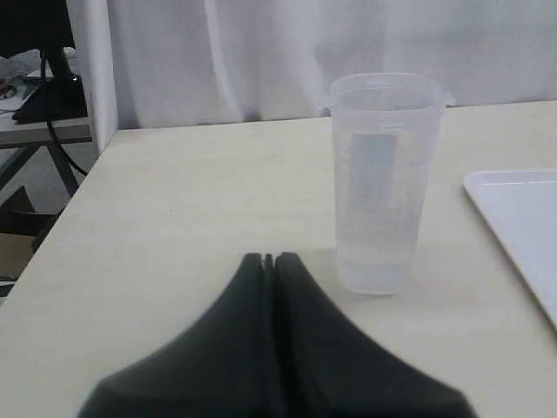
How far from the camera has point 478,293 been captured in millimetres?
356

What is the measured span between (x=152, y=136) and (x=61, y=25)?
24.0cm

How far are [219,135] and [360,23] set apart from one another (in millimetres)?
259

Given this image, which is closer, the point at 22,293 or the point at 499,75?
the point at 22,293

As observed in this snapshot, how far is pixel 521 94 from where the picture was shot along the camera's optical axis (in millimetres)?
679

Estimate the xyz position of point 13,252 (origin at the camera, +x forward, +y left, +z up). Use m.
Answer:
(1.162, 0.707, -0.168)

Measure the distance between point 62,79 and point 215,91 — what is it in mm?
313

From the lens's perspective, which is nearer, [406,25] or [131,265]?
[131,265]

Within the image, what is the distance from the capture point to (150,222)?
18.50 inches

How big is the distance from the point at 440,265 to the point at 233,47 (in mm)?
413

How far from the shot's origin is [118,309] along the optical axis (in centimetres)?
36.6

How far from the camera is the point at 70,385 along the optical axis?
308 millimetres

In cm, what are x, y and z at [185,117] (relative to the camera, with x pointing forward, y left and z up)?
(67.6, 14.4, 11.3)

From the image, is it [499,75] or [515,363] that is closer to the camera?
[515,363]

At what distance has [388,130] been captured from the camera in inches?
10.75

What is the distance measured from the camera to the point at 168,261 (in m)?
0.414

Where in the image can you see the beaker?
(382, 178)

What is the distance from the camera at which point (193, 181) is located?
1.763ft
